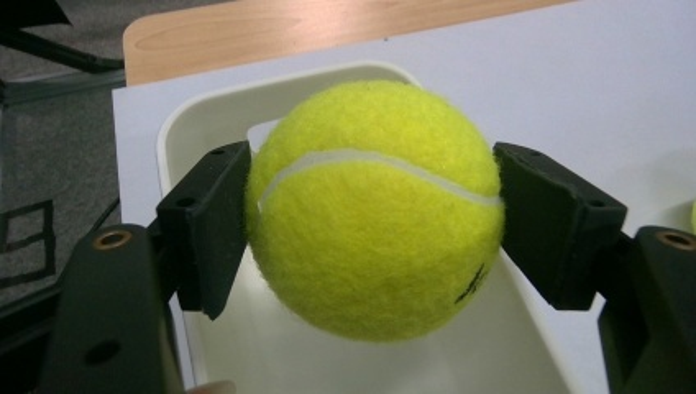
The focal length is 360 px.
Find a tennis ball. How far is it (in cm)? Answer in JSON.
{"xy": [375, 206], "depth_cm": 7.8}
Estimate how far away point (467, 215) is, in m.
0.083
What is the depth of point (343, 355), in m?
0.180
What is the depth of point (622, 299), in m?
0.072
